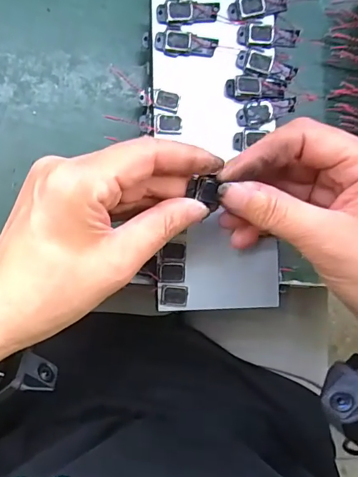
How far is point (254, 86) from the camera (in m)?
0.288
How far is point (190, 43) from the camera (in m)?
0.283
